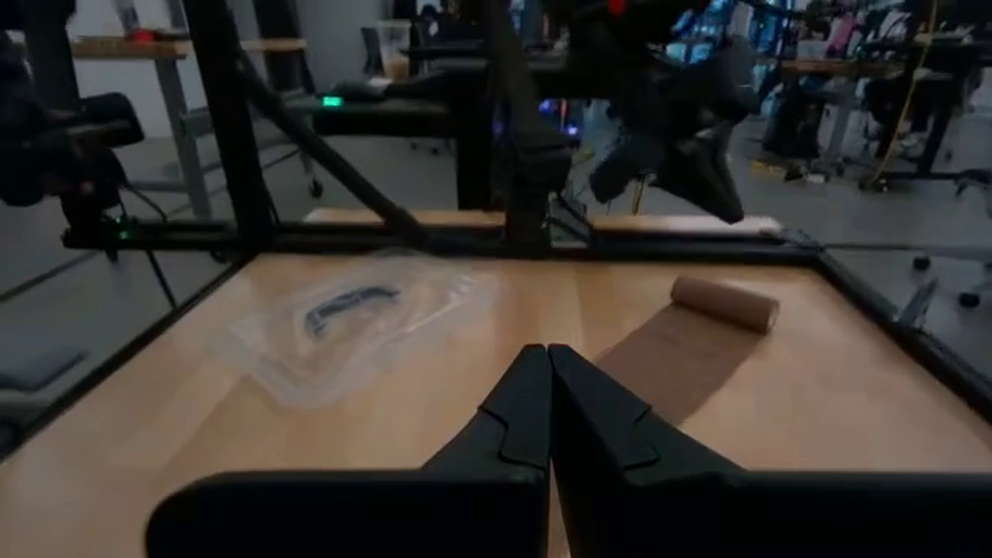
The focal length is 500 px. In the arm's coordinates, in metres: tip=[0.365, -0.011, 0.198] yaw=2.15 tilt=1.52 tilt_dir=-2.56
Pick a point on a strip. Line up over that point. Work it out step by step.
Strip: pixel (681, 349)
Where the gripper would land: below the image
Gap right in the image ≈ 0.162 m
Gap up in the image ≈ 0.312 m
Image right, in the arm's axes = (cos(yaw), sin(yaw)) = (cos(2.15), sin(2.15)) = (-0.547, 0.837)
Image up, in the arm's axes = (-sin(yaw), cos(yaw)) = (-0.837, -0.547)
Move = gap right × image right + gap up × image up = 0.162 × (-0.547, 0.837) + 0.312 × (-0.837, -0.547) = (-0.350, -0.035) m
Target = tip + move = (0.365, -0.011) + (-0.350, -0.035) = (0.015, -0.046) m
Length of the move = √((-0.350)² + (-0.035)²) = 0.352 m
Lined up already (within 0.02 m)? 0.352 ≥ 0.02, so no
